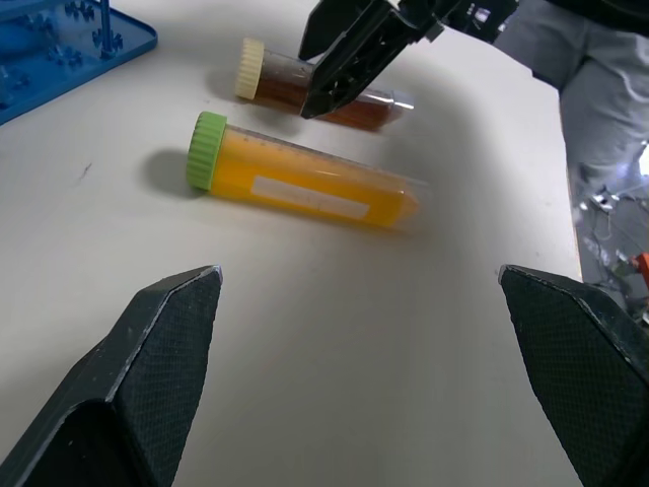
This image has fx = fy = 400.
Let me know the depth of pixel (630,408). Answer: 0.060 meters.
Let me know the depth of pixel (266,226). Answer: 0.185 meters.
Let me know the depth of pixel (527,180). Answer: 0.301 meters.
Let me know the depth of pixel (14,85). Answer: 0.183 meters.
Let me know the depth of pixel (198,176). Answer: 0.177 meters.
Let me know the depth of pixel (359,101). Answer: 0.263 meters.
